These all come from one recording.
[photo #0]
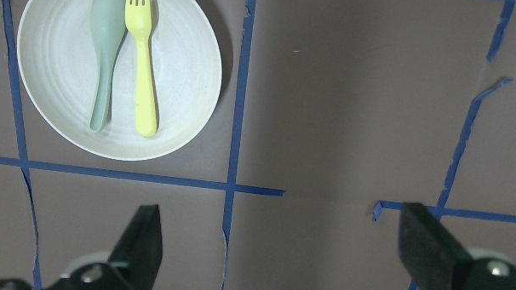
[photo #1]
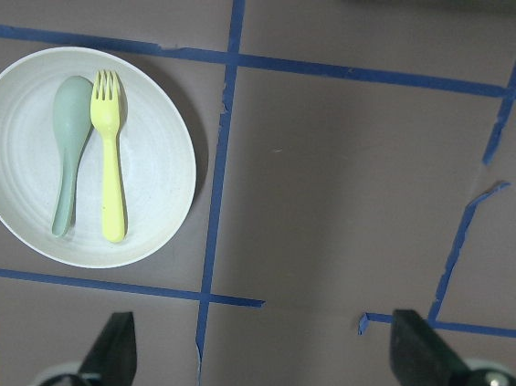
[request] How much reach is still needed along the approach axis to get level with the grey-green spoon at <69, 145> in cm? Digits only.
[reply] 23.4
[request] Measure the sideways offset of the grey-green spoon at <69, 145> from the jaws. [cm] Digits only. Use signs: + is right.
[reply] -16.1
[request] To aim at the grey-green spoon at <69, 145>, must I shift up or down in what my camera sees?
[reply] up
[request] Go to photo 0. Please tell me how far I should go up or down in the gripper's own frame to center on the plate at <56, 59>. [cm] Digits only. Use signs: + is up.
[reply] 4.5
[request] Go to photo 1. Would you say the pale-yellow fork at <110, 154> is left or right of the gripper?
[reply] left
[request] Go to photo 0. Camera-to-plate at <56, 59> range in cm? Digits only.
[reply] 40.1
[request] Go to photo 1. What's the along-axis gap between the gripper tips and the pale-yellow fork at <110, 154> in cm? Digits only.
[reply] 24.1
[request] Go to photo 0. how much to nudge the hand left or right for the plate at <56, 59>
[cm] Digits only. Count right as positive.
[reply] -21.3
